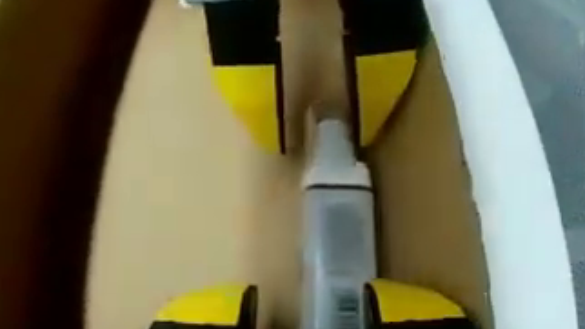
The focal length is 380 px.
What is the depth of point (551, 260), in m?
0.17
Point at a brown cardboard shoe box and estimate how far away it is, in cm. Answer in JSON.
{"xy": [49, 173], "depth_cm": 13.9}
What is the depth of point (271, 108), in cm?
13.0
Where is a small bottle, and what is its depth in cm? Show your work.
Location: (337, 182)
Opposite edges: (304, 253), (375, 254)
Size in pixels = √((375 − 304)² + (254 − 253)²) = 71 px
Physical size ≈ 2.5 cm
Depth = focal length × physical size / size in pixels = 380 × 2.5 / 71 = 13.4 cm
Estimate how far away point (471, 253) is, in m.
0.09
